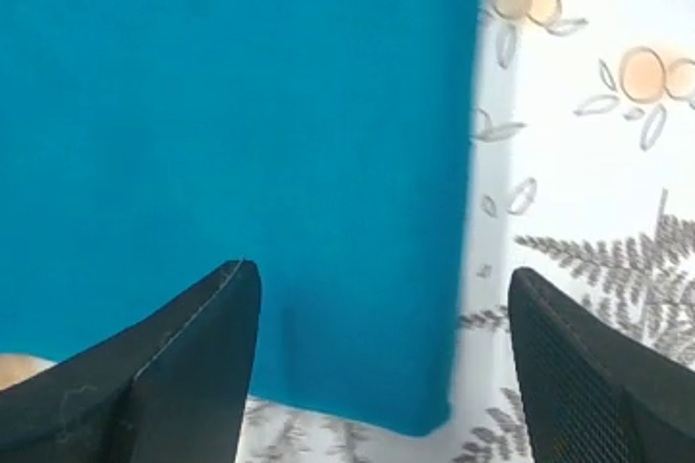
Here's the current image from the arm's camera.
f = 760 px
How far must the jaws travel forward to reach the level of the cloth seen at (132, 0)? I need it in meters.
0.063 m in the pointing direction.

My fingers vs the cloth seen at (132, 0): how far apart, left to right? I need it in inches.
Something like 2.3 in to the left.

